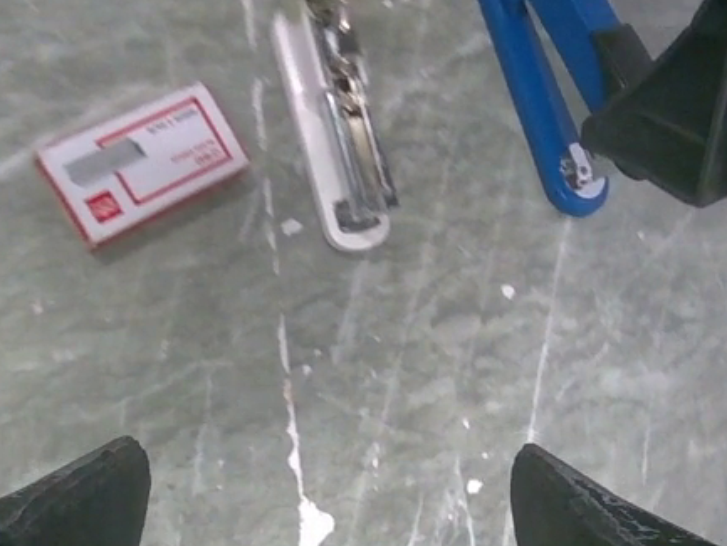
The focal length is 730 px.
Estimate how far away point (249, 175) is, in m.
0.299
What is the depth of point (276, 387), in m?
0.297
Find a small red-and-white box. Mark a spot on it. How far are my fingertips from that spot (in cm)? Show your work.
Where the fingertips would meet: at (326, 456), depth ~ 14.9 cm
Small red-and-white box: at (128, 168), depth ~ 26.3 cm
Ahead = object depth - fingertip depth = 26.3 - 14.9 = 11.4 cm
Right of the fingertips ~ -7.7 cm
Down from the fingertips ~ -9.1 cm
Total distance = sqrt(ahead**2 + right**2 + down**2) = sqrt(11.4**2 + (-7.7)**2 + (-9.1)**2) = 16.5 cm
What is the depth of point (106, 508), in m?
0.125
